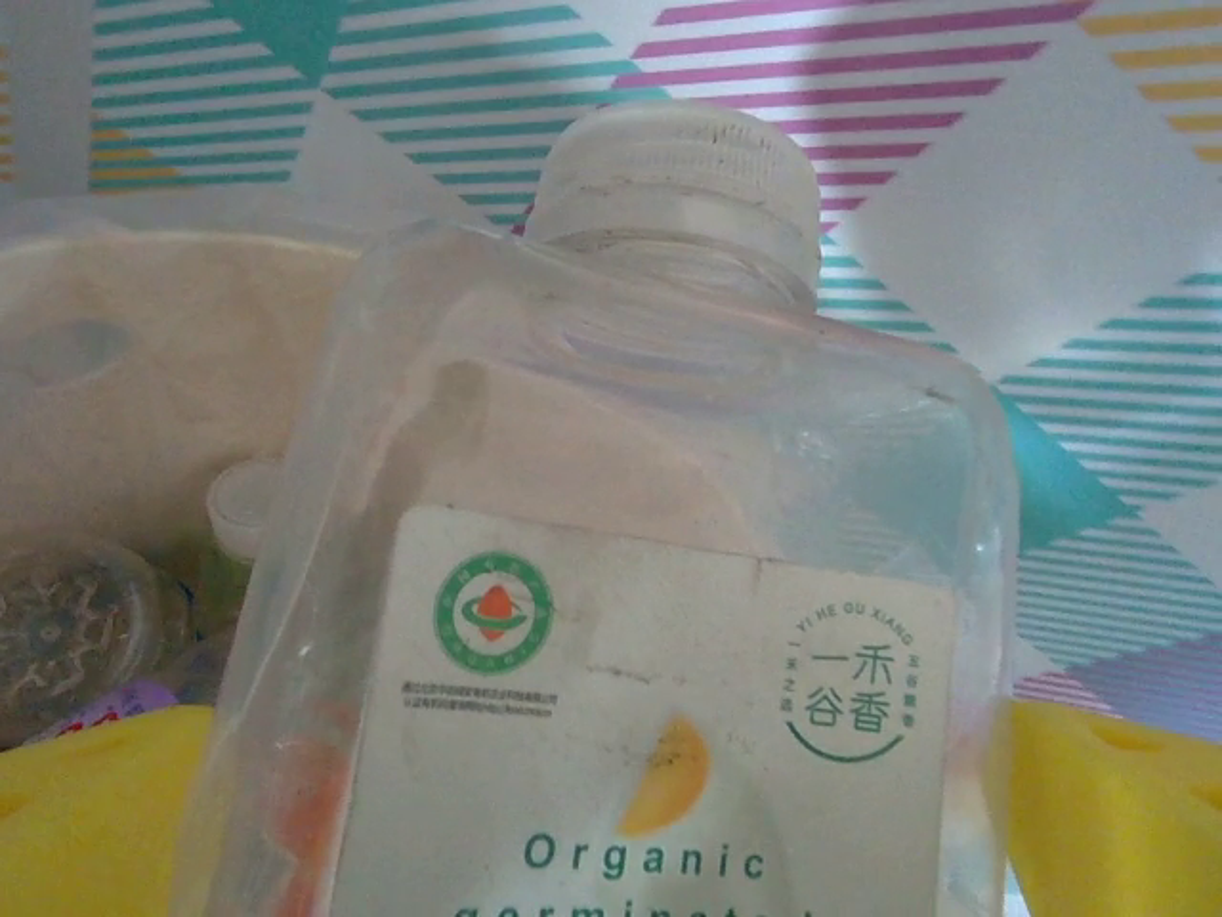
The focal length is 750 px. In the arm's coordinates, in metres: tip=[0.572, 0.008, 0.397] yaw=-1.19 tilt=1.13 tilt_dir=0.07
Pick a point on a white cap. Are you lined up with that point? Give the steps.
White cap: pixel (243, 488)
Going straight down, the gripper lands at: (606, 744)
Error right in the image ≈ -0.035 m
Error up in the image ≈ 0.111 m
Image right, in the arm's axes = (cos(yaw), sin(yaw)) = (cos(-1.19), sin(-1.19)) = (0.372, -0.928)
Image up, in the arm's axes = (-sin(yaw), cos(yaw)) = (0.928, 0.372)
Move = error right × image right + error up × image up = -0.035 × (0.372, -0.928) + 0.111 × (0.928, 0.372) = (0.090, 0.074) m
Target = tip + move = (0.572, 0.008) + (0.090, 0.074) = (0.662, 0.082) m
Length of the move = √(0.090² + 0.074²) = 0.117 m
Lined up (within 0.02 m)? 0.117 ≥ 0.02, so no
